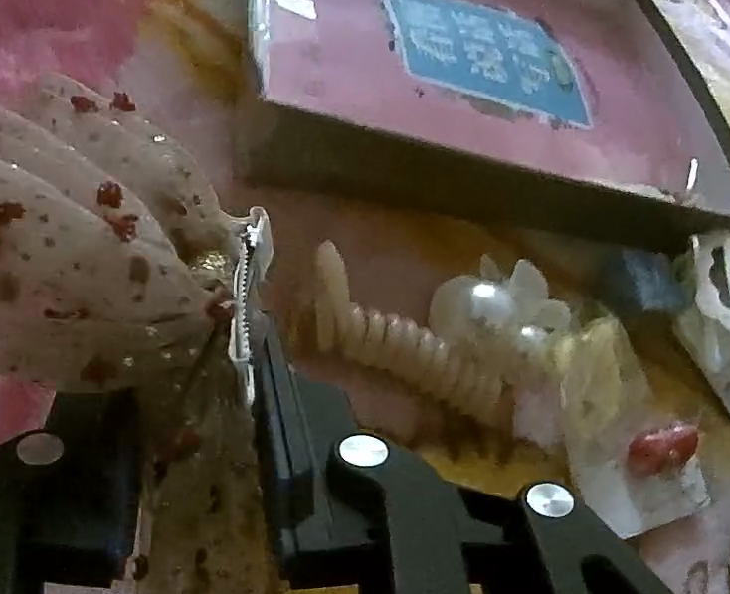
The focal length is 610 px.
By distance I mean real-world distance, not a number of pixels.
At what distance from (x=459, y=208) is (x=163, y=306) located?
17.6cm

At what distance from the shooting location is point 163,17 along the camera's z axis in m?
0.238

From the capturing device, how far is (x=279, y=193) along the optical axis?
21.6cm

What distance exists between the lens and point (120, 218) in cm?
7.6

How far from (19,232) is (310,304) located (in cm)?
13.6

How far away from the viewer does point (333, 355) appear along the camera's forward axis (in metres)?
0.193

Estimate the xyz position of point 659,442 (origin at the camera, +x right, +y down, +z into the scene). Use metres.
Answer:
(0.111, 0.056, 0.205)

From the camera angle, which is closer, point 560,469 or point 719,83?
point 560,469

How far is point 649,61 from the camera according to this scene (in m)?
0.388

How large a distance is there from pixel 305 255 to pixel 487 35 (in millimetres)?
194

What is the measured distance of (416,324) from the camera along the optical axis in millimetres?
194

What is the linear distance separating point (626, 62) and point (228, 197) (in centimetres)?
32.3

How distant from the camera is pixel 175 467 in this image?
0.090 meters

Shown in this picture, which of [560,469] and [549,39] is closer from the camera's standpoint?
[560,469]

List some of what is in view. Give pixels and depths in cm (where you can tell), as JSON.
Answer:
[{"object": "card", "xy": [627, 502], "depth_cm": 20.0}, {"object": "cream spiral hair tie", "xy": [389, 340]}, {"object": "pearl ornament", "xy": [481, 297], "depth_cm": 19.3}]

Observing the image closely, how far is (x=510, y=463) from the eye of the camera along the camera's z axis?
20.0 centimetres

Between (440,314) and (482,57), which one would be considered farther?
(482,57)

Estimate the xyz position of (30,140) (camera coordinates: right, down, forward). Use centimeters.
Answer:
(-4.6, -2.1, 7.3)
